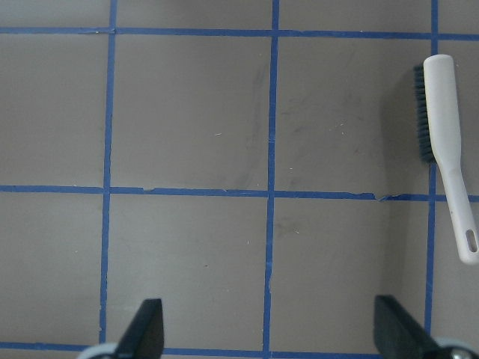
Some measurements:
**What left-right and up-down translation of the end effector aligns it with the brush handle @ 439,78, leaving depth alone, in centimetres? Leave out the unit. Count right and up as positive.**
+24.7, +16.1

**Could you estimate how far the brush handle @ 439,78 is from the camera, in centimetres? Leave out the unit.**
45.6

